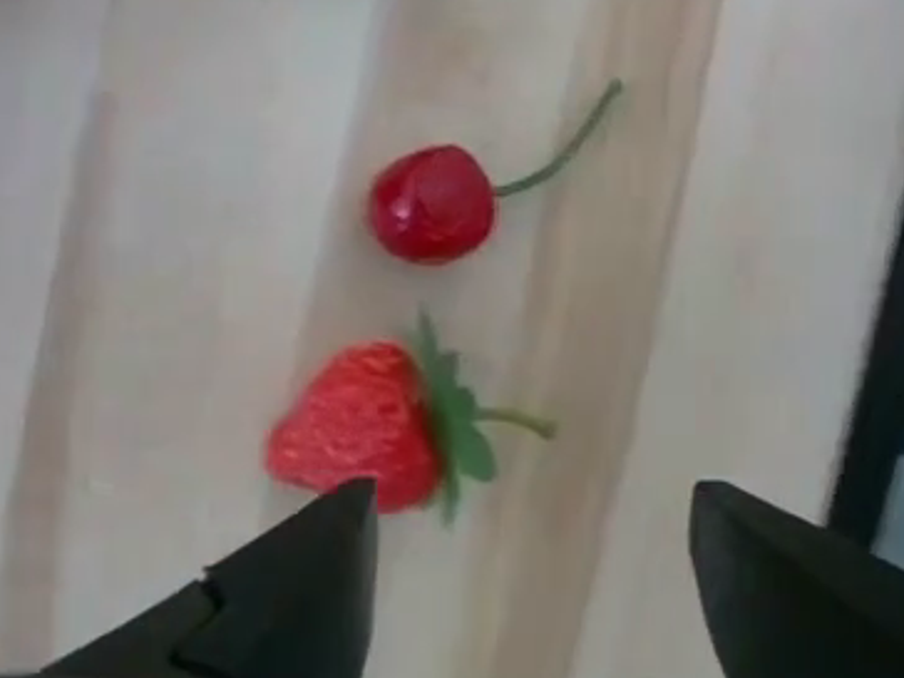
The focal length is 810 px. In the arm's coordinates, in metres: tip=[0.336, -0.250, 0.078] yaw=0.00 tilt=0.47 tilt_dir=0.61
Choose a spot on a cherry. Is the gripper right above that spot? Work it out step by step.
Cherry: at (425, 202)
Where the gripper would land: (441, 464)
Gap right in the picture ≈ 0.000 m
Gap up in the picture ≈ 0.047 m
Picture right, in the arm's axes = (cos(yaw), sin(yaw)) = (cos(0.00), sin(0.00)) = (1.000, 0.000)
Picture up, in the arm's axes = (-sin(yaw), cos(yaw)) = (0.000, 1.000)
Move = gap right * picture right + gap up * picture up = 0.000 * (1.000, 0.000) + 0.047 * (0.000, 1.000) = (0.000, 0.047) m
New position = tip + move = (0.336, -0.250) + (0.000, 0.047) = (0.336, -0.203) m
Length of the move = sqrt(0.000^2 + 0.047^2) = 0.047 m
Lined up (within 0.02 m)? 0.047 >= 0.02, so no
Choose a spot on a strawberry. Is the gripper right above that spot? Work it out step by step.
Strawberry: at (366, 425)
Where the gripper would land: (441, 464)
Gap right in the picture ≈ -0.013 m
Gap up in the picture ≈ 0.007 m
Picture right, in the arm's axes = (cos(yaw), sin(yaw)) = (cos(0.00), sin(0.00)) = (1.000, 0.000)
Picture up, in the arm's axes = (-sin(yaw), cos(yaw)) = (0.000, 1.000)
Move = gap right * picture right + gap up * picture up = -0.013 * (1.000, 0.000) + 0.007 * (0.000, 1.000) = (-0.013, 0.007) m
New position = tip + move = (0.336, -0.250) + (-0.013, 0.007) = (0.323, -0.243) m
Length of the move = sqrt((-0.013)^2 + 0.007^2) = 0.015 m
Lined up (within 0.02 m)? 0.015 < 0.02, so yes
